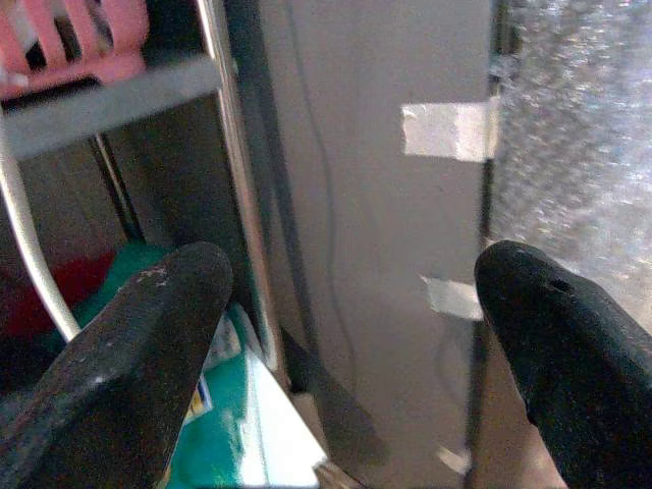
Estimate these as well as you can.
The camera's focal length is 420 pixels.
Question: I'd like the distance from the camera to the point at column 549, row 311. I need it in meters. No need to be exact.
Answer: Roughly 0.07 meters.

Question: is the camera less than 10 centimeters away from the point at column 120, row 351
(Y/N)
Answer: Y

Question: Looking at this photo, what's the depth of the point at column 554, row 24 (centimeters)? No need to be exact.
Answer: Looks like 18 centimeters.

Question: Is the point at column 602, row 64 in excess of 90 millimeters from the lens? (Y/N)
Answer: Y

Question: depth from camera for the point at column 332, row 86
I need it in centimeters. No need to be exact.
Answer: Maybe 29 centimeters.

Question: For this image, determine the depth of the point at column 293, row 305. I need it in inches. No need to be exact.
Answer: It's 20 inches away.

